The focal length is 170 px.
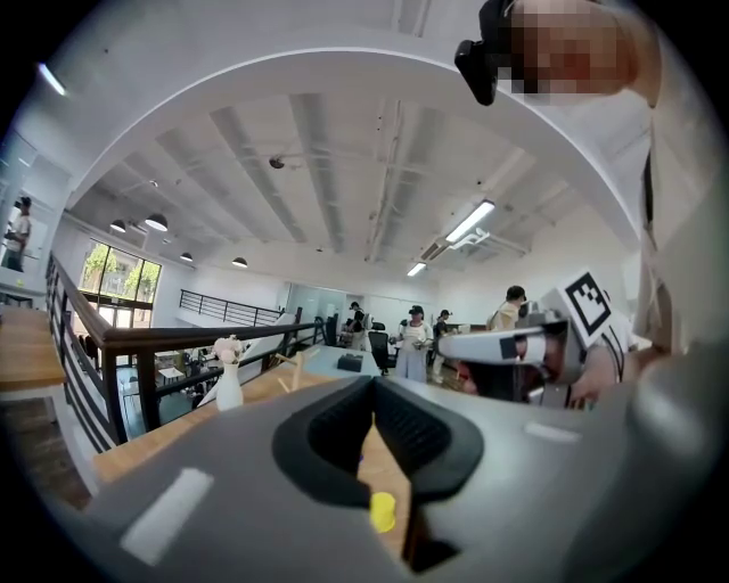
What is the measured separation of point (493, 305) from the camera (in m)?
3.375

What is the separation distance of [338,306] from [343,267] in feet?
4.739

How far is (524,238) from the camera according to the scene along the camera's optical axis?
268.0 centimetres

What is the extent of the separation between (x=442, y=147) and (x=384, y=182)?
103.3cm

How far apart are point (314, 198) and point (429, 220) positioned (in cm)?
266.7

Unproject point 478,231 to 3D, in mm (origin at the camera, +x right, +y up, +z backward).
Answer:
(1804, 956, -2451)

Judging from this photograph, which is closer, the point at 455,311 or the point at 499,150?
the point at 499,150

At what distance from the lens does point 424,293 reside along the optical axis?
6188mm

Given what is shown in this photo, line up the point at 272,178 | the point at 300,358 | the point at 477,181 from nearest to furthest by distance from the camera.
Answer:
the point at 300,358 → the point at 477,181 → the point at 272,178

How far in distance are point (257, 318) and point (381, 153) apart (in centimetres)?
628.4

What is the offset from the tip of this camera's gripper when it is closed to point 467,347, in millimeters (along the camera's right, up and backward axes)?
(81, 1, -28)

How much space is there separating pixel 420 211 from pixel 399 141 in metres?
1.652

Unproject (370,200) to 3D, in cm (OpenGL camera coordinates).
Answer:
(4.3, 189.1, -339.6)

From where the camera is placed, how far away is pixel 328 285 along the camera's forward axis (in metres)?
5.950

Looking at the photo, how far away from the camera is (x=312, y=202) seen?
379.1 centimetres

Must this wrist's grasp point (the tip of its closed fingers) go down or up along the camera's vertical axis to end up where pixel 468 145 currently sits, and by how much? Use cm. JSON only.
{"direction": "up", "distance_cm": 194.8}

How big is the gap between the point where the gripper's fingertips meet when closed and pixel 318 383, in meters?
1.094

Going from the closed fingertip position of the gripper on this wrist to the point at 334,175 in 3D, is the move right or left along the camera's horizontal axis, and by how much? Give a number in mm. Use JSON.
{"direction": "left", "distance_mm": 658}

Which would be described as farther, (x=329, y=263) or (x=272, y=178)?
(x=329, y=263)

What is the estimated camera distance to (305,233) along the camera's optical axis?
5563 millimetres

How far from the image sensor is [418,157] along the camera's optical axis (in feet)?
6.888

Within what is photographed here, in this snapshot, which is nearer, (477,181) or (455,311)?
(477,181)

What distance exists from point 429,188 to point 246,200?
456.5 centimetres

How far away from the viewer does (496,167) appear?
178.6 centimetres

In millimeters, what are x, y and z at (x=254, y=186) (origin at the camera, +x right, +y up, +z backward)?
(-2516, 2293, -3029)

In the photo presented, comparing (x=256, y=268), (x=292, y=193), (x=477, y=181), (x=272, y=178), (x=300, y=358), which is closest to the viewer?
(x=300, y=358)

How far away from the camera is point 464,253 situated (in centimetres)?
327.9
